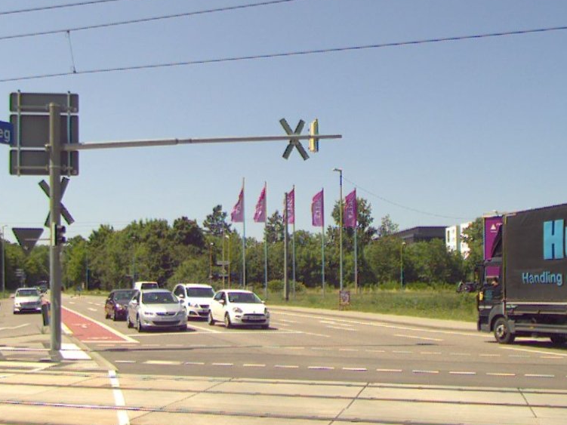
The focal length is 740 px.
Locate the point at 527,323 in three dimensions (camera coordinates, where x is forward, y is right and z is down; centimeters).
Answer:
(2136, 682, 302)

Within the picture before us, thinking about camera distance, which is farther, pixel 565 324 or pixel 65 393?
pixel 565 324

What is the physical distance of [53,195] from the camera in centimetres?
1900

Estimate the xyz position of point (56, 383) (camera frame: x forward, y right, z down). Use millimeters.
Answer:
(11818, -3745, 2687)

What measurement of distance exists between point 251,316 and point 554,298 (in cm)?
1171

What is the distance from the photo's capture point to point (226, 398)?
1061 centimetres

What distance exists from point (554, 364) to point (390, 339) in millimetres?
6363

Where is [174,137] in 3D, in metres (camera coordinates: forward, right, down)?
(20.28, -3.01, -1.97)

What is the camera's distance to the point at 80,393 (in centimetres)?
1083

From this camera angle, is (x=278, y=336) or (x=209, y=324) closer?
(x=278, y=336)

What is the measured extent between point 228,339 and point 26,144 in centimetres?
731

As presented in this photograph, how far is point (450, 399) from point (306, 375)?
313 centimetres

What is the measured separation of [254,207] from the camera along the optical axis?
7970 centimetres

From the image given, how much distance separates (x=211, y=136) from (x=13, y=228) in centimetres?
584

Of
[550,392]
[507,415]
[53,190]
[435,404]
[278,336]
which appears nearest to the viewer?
[507,415]

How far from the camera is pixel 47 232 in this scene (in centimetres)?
1879

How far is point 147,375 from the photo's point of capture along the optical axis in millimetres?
12920

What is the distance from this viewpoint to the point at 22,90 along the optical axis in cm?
1957

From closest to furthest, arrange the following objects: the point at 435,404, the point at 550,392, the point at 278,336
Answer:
the point at 435,404 < the point at 550,392 < the point at 278,336

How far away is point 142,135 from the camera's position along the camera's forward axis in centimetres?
1998

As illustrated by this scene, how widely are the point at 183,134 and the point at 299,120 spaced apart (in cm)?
360

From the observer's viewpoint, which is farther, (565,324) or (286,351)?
(565,324)

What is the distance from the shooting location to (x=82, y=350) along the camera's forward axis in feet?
54.9
